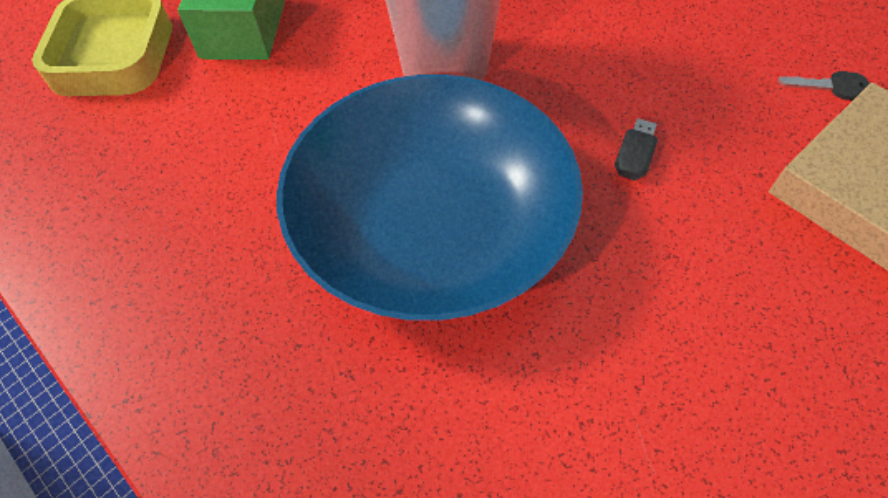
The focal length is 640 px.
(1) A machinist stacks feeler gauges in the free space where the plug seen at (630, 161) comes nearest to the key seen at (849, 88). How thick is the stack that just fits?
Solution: Roughly 9.3 cm.
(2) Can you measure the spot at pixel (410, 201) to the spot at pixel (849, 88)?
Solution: Roughly 28.2 cm.
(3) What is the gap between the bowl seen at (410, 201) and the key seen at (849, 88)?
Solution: Roughly 16.6 cm.
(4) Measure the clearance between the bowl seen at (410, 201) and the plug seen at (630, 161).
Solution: Roughly 4.2 cm.
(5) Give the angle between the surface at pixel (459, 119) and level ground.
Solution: Roughly 43 deg.
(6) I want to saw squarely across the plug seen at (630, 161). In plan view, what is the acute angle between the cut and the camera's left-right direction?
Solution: Roughly 25 deg.
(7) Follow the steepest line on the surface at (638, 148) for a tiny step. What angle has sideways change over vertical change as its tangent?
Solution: Roughly 90 deg.
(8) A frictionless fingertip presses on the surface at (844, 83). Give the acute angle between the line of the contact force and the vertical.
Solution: Roughly 1 deg.
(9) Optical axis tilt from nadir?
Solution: Roughly 31 deg.
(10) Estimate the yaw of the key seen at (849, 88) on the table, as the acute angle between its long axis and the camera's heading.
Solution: Roughly 80 deg.
